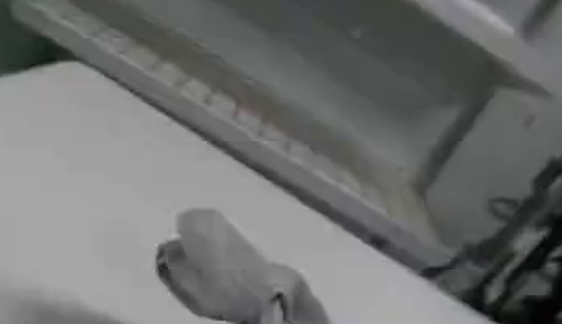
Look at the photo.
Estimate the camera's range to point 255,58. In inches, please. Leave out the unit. 51.1
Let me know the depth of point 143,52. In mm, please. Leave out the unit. 1029
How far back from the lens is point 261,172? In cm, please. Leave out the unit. 100.8
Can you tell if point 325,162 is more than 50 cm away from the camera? Yes.
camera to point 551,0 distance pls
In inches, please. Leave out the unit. 51.0
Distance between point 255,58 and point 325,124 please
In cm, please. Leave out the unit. 23.6
